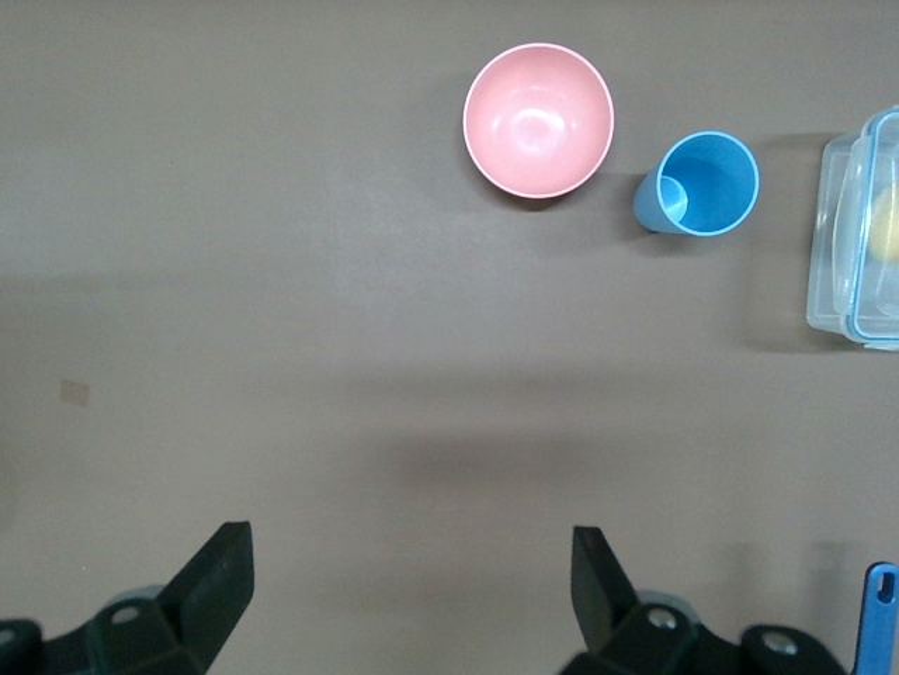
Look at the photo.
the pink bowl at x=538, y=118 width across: 5 inches.
